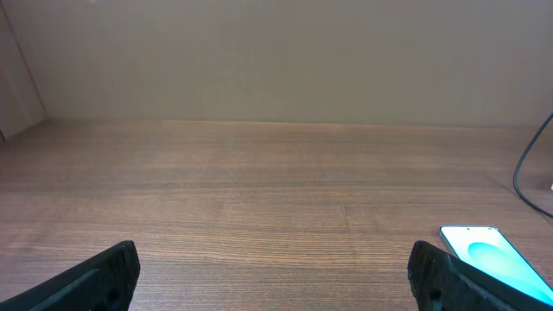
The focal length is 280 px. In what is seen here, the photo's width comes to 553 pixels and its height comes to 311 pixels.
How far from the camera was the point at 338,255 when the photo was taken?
0.311 meters

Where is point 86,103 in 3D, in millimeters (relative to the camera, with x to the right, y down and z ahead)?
(-434, -121, 634)

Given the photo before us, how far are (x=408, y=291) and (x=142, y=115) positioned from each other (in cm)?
62.0

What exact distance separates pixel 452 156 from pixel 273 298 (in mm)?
422

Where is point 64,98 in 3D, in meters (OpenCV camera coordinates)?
(-0.483, -0.132, 0.629)

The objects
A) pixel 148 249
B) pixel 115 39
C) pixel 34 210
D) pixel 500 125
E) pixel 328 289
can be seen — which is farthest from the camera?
pixel 500 125

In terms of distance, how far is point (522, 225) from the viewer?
0.353m

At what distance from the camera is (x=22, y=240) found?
0.325 meters

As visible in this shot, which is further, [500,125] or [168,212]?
[500,125]

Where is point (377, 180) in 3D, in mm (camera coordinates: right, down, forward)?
(156, 39, 437)

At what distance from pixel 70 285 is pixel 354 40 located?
58.6cm

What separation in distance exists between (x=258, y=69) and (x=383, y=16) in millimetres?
260

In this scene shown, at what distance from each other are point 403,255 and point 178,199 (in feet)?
0.970

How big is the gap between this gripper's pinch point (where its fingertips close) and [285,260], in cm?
22.4

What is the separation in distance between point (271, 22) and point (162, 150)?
1.053 feet

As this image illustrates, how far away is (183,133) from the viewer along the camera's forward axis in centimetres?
57.8

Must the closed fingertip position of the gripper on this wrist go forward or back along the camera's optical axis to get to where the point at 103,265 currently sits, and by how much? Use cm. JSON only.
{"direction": "back", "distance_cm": 2.0}

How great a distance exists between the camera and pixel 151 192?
407 millimetres

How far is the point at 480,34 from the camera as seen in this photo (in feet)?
1.759

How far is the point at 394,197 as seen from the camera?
1.316 feet

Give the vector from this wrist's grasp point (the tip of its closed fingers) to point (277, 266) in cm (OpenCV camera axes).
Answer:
(0.2, 8.4, 20.3)

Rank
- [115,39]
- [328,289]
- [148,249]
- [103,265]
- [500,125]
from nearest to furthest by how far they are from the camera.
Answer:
[103,265] → [328,289] → [148,249] → [115,39] → [500,125]

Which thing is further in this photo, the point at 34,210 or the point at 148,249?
the point at 34,210

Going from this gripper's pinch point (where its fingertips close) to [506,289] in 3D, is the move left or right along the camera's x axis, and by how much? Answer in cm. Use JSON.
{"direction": "right", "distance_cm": 5.3}

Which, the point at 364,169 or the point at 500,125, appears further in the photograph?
the point at 500,125

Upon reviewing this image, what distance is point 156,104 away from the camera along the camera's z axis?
0.632 m

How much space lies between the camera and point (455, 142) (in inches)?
21.89
